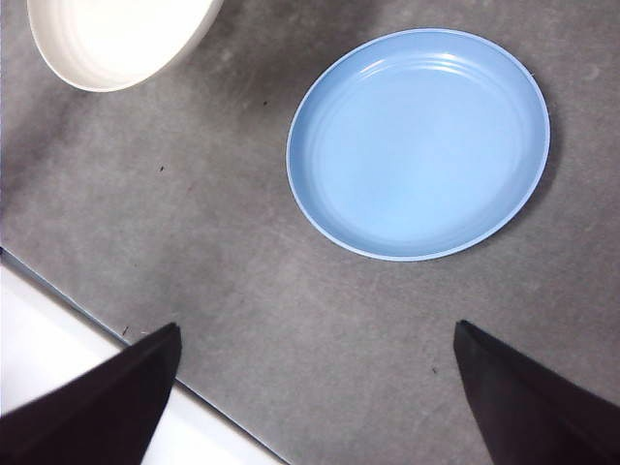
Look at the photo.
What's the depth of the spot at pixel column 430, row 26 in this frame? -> Approximately 39.6 centimetres.
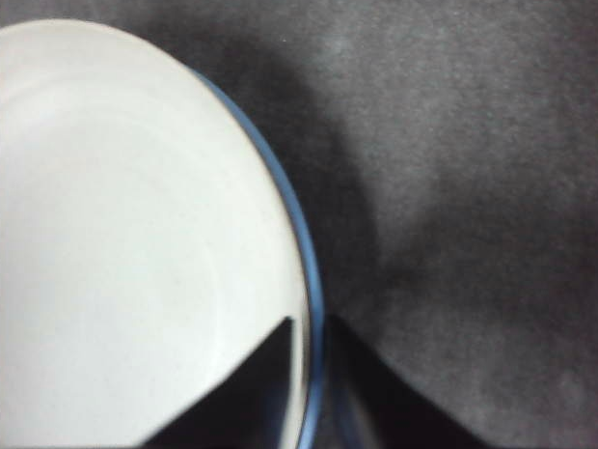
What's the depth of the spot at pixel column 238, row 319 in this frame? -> Approximately 15.1 centimetres.
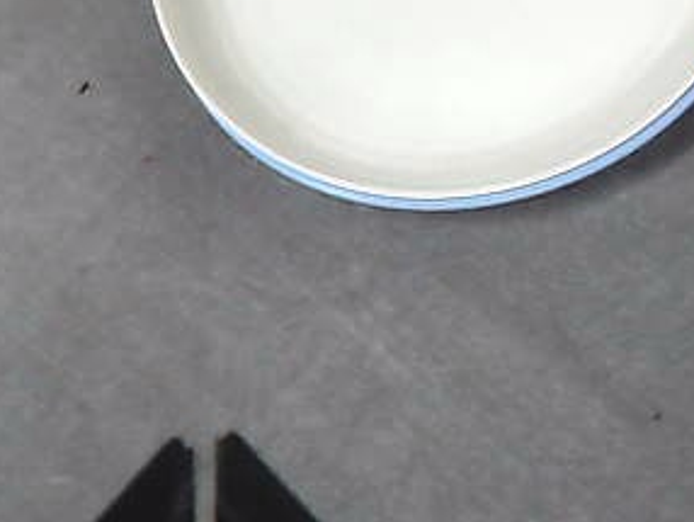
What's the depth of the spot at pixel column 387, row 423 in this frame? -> Approximately 35.2 centimetres.
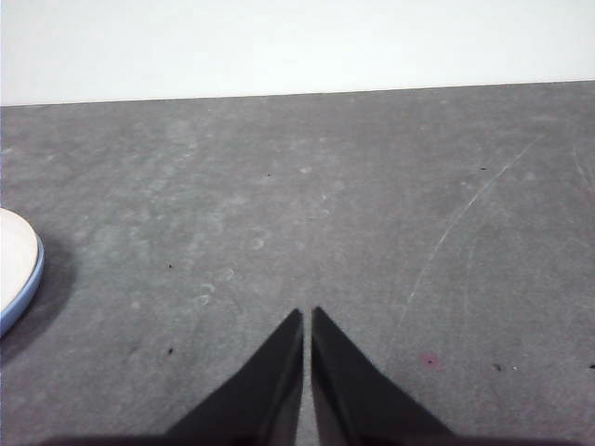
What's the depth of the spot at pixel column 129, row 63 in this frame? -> Approximately 67.6 centimetres.
